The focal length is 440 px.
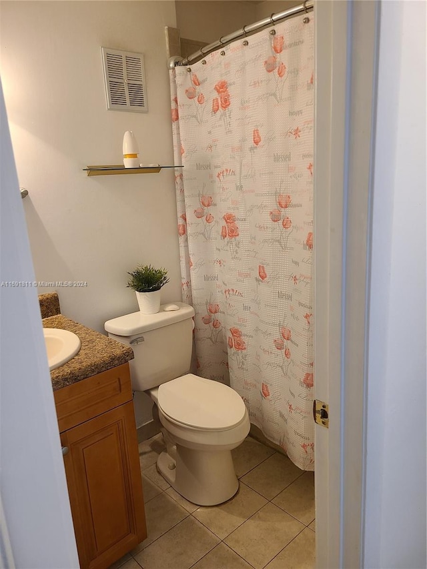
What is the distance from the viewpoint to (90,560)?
1529 millimetres

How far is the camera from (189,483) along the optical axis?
2.00 meters

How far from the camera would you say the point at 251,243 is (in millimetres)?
1999

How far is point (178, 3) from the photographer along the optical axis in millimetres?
2234

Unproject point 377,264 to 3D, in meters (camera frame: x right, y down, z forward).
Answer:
(0.30, -0.04, 0.80)

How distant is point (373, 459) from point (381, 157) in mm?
584

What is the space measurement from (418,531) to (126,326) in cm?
133

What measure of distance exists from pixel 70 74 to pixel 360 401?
5.69 ft

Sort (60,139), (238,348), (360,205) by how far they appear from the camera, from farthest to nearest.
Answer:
(238,348) > (60,139) > (360,205)

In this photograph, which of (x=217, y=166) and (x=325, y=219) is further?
(x=217, y=166)

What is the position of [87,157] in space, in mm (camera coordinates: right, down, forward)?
(-557, -561, 1957)

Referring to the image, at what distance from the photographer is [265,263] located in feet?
6.37

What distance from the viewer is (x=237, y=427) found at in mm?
1810

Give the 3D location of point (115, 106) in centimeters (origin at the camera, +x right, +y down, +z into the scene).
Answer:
(-44, -80, 199)

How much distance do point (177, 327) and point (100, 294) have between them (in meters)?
0.40

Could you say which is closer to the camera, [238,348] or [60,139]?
[60,139]

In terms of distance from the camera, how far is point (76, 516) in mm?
1453

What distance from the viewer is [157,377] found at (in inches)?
82.9

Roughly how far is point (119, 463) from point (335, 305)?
1094mm

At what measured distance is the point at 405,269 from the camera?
87 cm

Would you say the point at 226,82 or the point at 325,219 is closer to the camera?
the point at 325,219

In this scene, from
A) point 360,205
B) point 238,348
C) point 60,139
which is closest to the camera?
point 360,205

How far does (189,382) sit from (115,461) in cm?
61
